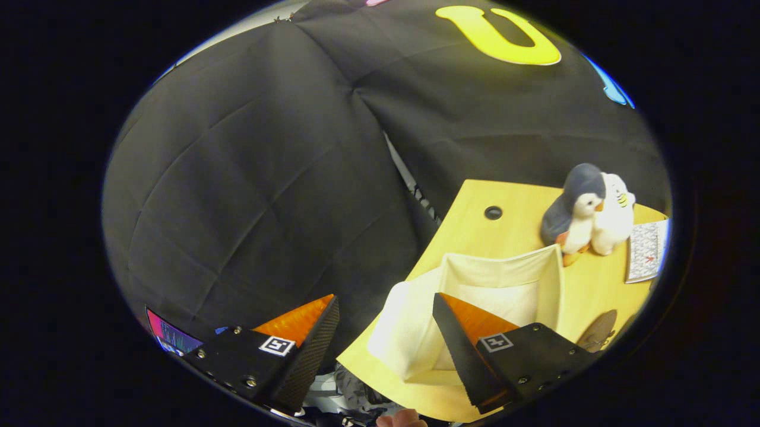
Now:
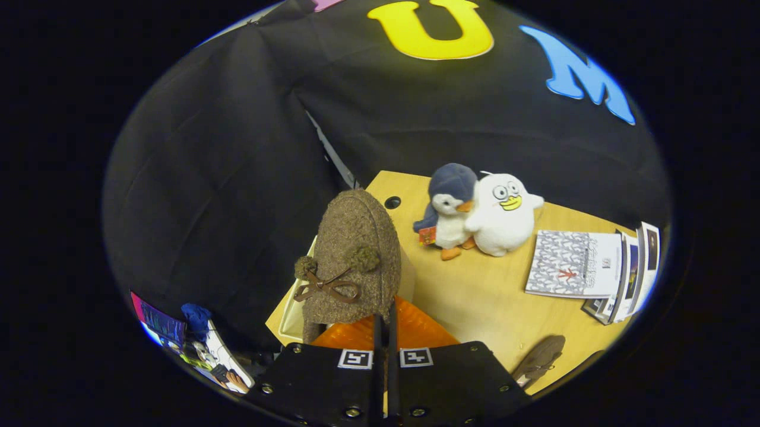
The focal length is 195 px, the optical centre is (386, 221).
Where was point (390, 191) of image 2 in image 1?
[486, 201]
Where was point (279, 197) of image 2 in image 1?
[348, 211]
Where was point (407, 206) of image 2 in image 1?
[512, 216]
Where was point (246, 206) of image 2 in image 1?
[308, 220]
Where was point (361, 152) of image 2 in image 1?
[440, 159]
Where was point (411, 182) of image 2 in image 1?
[506, 190]
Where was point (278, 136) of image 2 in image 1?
[344, 139]
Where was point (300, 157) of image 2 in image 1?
[370, 165]
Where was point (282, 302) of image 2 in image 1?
[366, 338]
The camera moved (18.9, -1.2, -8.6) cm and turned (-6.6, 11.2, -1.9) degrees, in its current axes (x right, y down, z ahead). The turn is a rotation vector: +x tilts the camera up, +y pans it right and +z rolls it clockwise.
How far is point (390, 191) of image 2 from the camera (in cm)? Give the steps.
Match in image 1: (486, 201)
Lens distortion: too large to triangulate
Estimated depth ≈ 67.7 cm
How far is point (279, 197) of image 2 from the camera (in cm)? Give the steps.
Match in image 1: (348, 211)
Lens distortion: too large to triangulate
Estimated depth ≈ 74.2 cm
